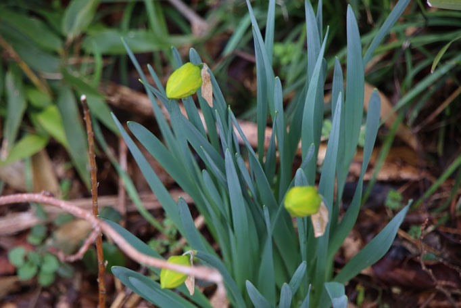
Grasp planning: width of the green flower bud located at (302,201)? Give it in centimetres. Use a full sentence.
The green flower bud located at (302,201) measures 1.9 cm across.

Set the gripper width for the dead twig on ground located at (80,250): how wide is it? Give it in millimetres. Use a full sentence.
Edge to edge, the dead twig on ground located at (80,250) spans 7 mm.

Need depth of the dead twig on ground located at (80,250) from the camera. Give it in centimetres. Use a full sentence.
The dead twig on ground located at (80,250) has a depth from the camera of 46.4 cm.

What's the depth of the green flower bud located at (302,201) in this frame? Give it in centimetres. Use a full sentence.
The range from the camera to the green flower bud located at (302,201) is 38.4 cm.

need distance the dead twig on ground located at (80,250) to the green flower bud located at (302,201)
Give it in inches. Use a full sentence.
Going straight from the dead twig on ground located at (80,250) to the green flower bud located at (302,201) covers 7.2 in.

